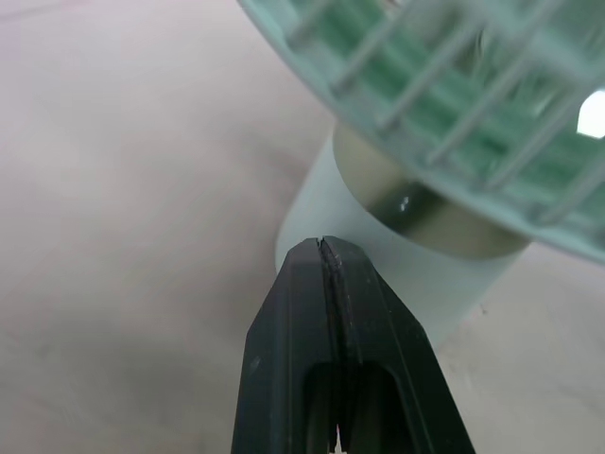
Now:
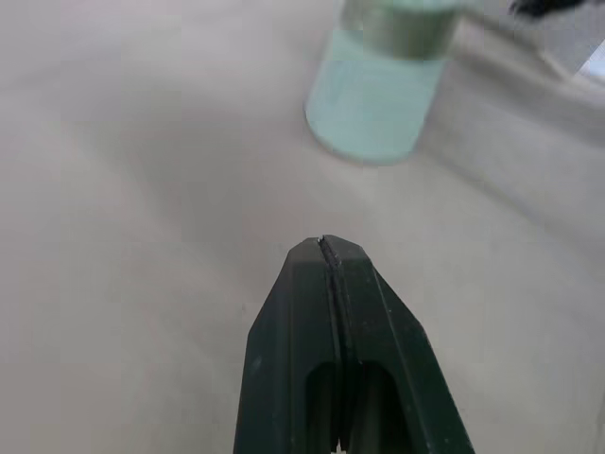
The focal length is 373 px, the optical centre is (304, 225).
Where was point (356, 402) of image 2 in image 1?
on the gripper
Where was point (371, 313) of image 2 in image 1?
on the gripper
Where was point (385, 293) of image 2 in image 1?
on the gripper
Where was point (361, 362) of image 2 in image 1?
on the gripper
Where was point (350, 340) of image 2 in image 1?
on the gripper
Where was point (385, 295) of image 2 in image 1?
on the gripper
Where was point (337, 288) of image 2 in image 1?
on the gripper
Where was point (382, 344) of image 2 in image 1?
on the gripper
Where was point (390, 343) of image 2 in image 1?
on the gripper
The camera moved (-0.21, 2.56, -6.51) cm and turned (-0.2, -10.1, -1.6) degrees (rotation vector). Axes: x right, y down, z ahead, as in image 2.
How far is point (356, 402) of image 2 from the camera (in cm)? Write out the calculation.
Same point in image 1: it moves with the camera, so can't triangulate
Depth ≈ 6.1 cm
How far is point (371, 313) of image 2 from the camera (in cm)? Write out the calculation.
Same point in image 1: it moves with the camera, so can't triangulate
Depth ≈ 6.4 cm
